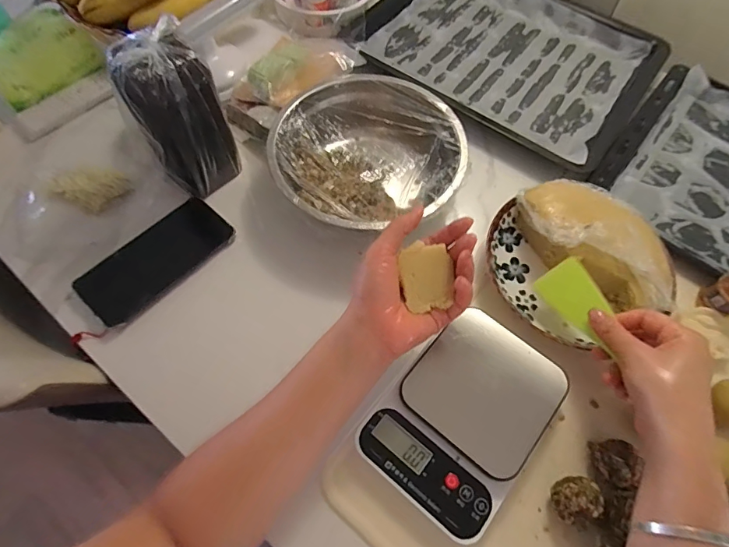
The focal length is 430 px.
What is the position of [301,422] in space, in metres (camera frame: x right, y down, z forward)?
(-0.049, 0.114, 0.331)

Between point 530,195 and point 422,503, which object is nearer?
point 422,503

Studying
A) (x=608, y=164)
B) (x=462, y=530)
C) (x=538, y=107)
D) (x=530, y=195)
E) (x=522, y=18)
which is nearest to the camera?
(x=462, y=530)

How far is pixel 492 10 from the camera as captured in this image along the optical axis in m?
0.670

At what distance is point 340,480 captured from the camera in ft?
1.261

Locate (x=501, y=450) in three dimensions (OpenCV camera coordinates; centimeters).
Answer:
(11.7, 15.2, 37.1)

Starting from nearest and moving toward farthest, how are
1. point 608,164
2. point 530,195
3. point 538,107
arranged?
point 530,195 < point 608,164 < point 538,107

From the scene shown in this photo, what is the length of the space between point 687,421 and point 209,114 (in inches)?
18.78

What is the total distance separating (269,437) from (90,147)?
455 mm

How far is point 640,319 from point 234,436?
1.164 feet

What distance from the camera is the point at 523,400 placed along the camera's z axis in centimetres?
38.3

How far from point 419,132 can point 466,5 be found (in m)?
0.338

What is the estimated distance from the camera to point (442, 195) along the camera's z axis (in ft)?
1.450

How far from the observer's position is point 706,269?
485 millimetres

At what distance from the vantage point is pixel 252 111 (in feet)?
1.781

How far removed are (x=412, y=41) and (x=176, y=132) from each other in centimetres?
38.8

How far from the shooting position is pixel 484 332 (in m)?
0.418

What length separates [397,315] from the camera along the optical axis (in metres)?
0.344

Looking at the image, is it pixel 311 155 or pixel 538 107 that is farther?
pixel 538 107

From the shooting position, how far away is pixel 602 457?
14.71 inches

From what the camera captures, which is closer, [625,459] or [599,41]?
[625,459]

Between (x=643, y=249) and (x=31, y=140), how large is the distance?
27.42 inches

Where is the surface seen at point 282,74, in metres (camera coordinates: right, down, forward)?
(-0.099, -0.239, 0.521)
